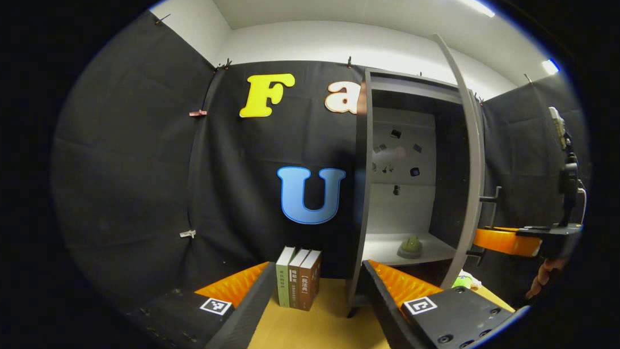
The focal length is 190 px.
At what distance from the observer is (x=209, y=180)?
2.712 ft

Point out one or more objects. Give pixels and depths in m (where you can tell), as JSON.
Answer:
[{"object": "black cloth wall", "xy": [126, 186]}, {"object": "light wooden table", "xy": [320, 340]}, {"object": "pale shelf", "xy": [393, 248], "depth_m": 0.531}, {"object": "tall dark cabinet", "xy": [362, 198], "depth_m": 0.477}]

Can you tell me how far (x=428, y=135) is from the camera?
702mm

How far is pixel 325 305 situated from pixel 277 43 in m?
1.68

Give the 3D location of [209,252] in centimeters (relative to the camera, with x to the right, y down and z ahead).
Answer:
(-54.7, 46.7, 78.0)

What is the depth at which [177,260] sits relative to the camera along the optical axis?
593mm

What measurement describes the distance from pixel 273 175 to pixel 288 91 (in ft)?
1.69

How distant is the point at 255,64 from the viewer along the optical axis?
34.86 inches

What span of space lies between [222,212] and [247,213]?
0.14 metres

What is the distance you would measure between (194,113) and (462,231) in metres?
1.31

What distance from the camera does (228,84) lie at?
0.88 m

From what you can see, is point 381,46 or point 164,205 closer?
point 164,205

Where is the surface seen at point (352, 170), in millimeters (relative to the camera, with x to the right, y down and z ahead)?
(205, -22, 856)

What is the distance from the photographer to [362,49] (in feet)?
2.96

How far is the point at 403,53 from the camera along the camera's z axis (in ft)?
2.90

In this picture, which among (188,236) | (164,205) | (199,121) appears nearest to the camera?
(164,205)

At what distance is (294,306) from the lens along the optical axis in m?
0.52
